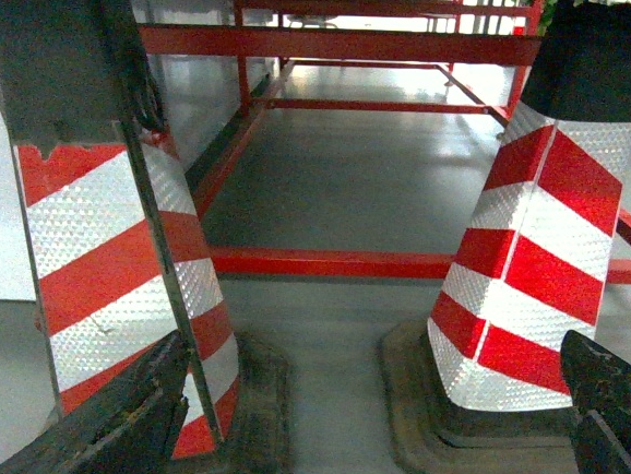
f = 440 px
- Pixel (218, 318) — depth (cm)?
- Its depth is about 60.1 centimeters.
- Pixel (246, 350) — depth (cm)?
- Its depth is about 79.0 centimeters.
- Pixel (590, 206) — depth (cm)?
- Its depth is about 50.8 centimeters.
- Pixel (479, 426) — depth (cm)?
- Its depth is about 63.4 centimeters.
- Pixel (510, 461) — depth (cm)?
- Its depth is about 62.2 centimeters.
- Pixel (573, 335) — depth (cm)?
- Its depth is about 10.0 centimeters.
